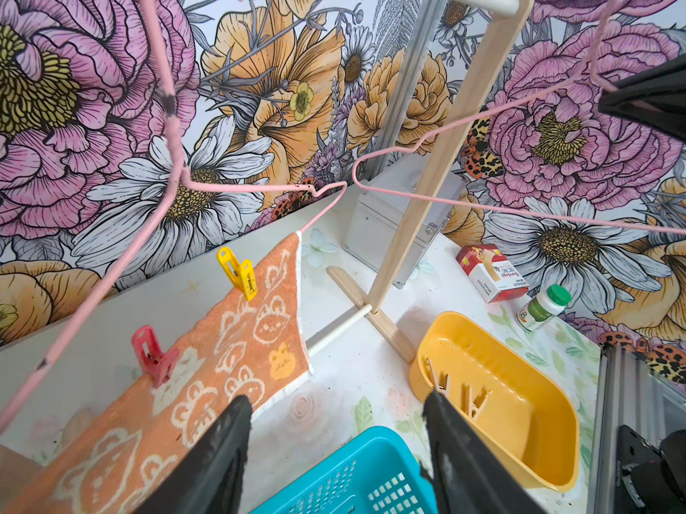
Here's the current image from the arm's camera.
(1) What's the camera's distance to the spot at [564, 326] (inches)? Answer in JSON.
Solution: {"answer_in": 26.5}
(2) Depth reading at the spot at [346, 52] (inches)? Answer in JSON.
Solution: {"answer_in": 21.5}
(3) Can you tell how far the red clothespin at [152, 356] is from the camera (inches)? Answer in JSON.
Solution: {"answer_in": 7.3}
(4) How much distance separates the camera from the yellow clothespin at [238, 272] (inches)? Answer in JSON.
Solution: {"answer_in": 9.1}
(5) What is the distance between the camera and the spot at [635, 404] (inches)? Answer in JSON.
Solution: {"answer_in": 22.4}
